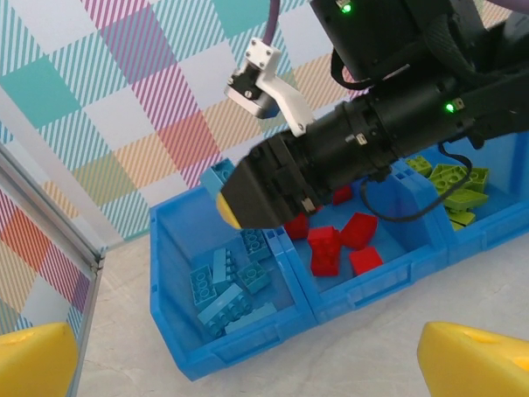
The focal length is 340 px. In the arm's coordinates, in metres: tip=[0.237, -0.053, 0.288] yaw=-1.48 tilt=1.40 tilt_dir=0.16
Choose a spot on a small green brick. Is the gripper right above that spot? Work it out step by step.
Small green brick: at (463, 198)
Going straight down, the gripper lands: below the picture
Error right in the picture ≈ 0.194 m
Error up in the picture ≈ 0.281 m
Picture right, in the arm's axes = (cos(yaw), sin(yaw)) = (cos(-1.48), sin(-1.48)) = (0.091, -0.996)
Picture up, in the arm's axes = (-sin(yaw), cos(yaw)) = (0.996, 0.091)
Move = error right × picture right + error up × picture up = 0.194 × (0.091, -0.996) + 0.281 × (0.996, 0.091) = (0.298, -0.168) m
Goal = tip + move = (0.237, -0.053) + (0.298, -0.168) = (0.535, -0.221) m
Distance to move = √(0.298² + (-0.168)²) = 0.342 m
Lined up (within 0.02 m)? 0.342 ≥ 0.02, so no
